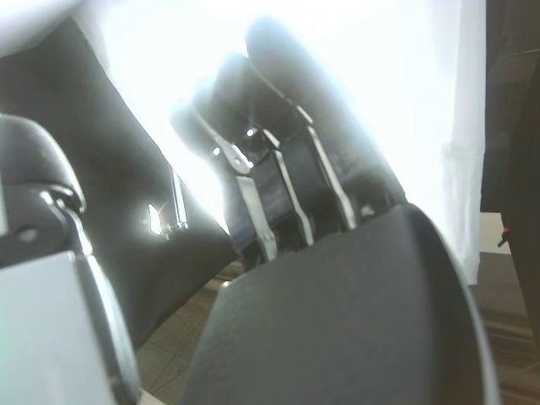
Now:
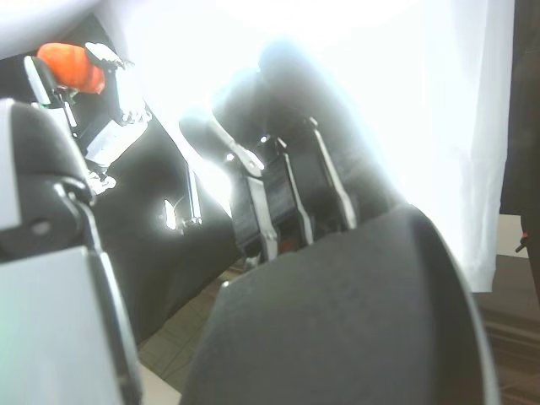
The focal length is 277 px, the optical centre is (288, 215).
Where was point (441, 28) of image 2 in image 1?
[418, 25]
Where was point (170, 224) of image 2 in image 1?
[154, 229]
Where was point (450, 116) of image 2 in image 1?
[430, 111]
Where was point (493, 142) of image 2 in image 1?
[471, 135]
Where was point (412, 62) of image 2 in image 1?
[391, 58]
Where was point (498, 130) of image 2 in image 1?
[475, 123]
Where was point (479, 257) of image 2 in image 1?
[464, 250]
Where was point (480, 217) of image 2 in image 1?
[462, 209]
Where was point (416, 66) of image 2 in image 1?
[395, 62]
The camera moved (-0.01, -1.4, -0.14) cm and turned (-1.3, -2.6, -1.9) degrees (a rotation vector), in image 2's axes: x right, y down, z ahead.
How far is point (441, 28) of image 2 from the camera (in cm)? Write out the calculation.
Same point in image 1: (418, 25)
Lens distortion: small
Corrected for the turn = (418, 25) rotated by (1.3, 2.6, 1.9) degrees = (443, 16)
Parallax in y = 16 - 28 = -12 px
Pixels from centre = 16 - 215 = -199 px
Depth = (focal length · move down - pixels from centre · move ahead) / parallax = (277 · (-1.4) - (-199) · (-0.14)) / (-12) = (-387.8 - 27.86) / (-12) = -415.66 / (-12) = 34.6 cm
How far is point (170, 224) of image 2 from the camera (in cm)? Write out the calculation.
Same point in image 1: (154, 229)
Lens distortion: small
Corrected for the turn = (154, 229) rotated by (1.3, 2.6, 1.9) degrees = (169, 218)
Parallax in y = 218 - 224 = -6 px, too small to triangulate
Depth by eye ≈ 63.5 cm
